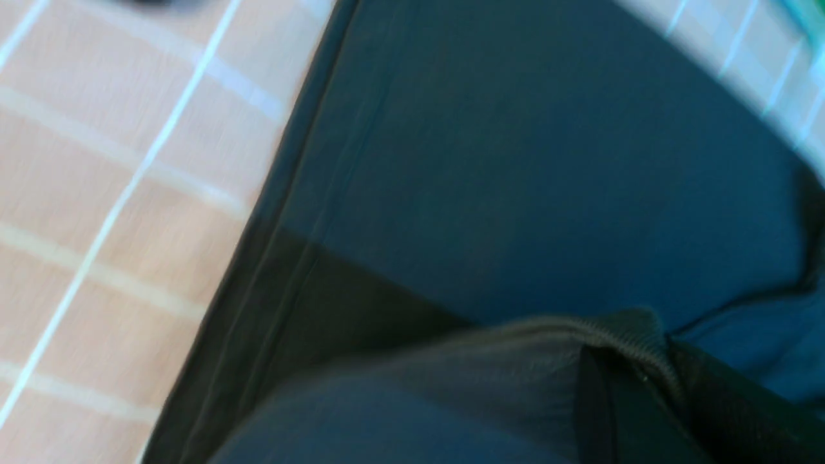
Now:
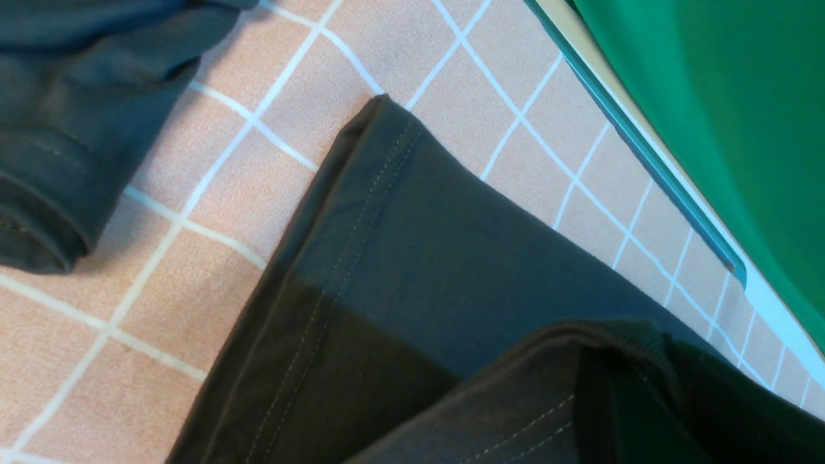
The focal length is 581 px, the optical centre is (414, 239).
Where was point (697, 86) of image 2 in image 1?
out of view
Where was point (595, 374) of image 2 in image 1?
on the gripper
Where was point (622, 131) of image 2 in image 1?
out of view
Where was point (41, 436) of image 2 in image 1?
[157, 166]
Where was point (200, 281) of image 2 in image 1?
[264, 45]
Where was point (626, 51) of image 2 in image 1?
out of view
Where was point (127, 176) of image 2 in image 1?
out of view
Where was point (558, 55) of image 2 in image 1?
out of view
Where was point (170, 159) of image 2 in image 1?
out of view
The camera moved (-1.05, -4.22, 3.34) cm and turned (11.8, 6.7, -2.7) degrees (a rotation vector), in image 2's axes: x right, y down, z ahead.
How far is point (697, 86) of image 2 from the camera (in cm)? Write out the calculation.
Match in image 1: out of view, so can't triangulate
Depth: about 28.6 cm
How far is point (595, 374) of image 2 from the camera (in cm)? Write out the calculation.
Match in image 1: it moves with the camera, so can't triangulate
Depth: about 10.5 cm
